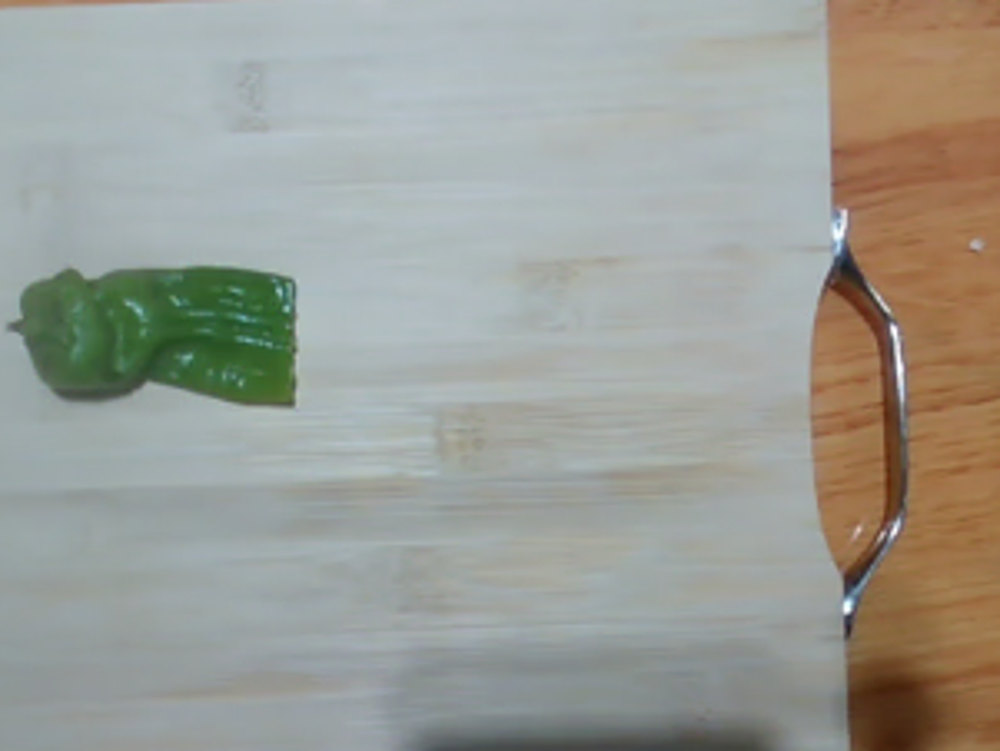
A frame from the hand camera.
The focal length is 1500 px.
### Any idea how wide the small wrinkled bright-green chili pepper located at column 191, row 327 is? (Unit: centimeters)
2.9 centimeters

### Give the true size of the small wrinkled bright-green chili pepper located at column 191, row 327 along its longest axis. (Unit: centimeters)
7.0 centimeters

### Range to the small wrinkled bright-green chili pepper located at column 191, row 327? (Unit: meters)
0.399 meters

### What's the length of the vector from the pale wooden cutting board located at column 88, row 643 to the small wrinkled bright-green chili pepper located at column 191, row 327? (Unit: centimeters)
9.1 centimeters

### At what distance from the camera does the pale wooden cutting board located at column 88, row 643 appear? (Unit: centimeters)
41.2 centimeters

